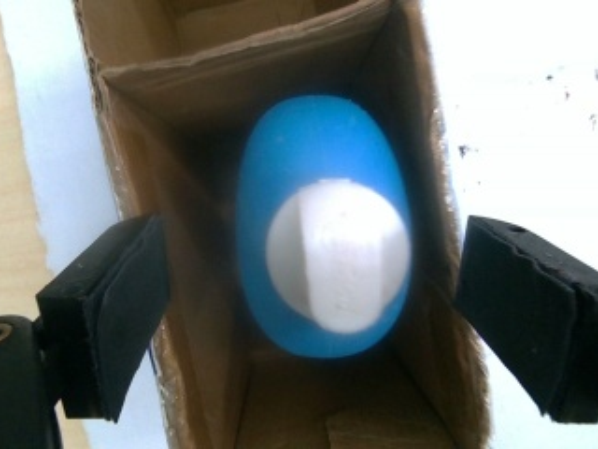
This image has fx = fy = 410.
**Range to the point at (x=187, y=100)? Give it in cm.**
Approximately 15.0 centimetres.

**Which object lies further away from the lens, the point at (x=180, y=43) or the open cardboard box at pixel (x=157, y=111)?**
The point at (x=180, y=43) is further away.

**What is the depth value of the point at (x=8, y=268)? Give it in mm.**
Approximately 292 millimetres.

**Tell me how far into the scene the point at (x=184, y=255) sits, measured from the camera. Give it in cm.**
Approximately 16.1 centimetres.

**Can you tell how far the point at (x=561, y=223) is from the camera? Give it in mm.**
It's 287 millimetres away.

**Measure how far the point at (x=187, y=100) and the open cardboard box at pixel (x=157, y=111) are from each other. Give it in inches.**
My estimate is 0.6 inches.

